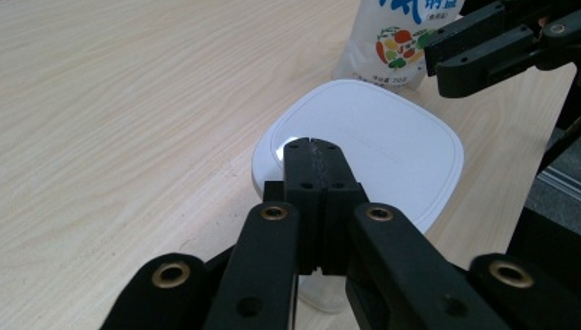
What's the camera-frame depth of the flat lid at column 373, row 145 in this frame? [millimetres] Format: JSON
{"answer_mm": 124}
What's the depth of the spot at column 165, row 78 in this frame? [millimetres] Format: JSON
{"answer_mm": 320}
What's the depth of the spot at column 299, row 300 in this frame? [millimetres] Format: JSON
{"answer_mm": 200}
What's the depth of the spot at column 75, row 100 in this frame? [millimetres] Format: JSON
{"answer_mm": 290}
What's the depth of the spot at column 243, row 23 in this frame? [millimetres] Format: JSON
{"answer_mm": 397}
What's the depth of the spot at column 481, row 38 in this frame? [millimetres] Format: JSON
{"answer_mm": 174}
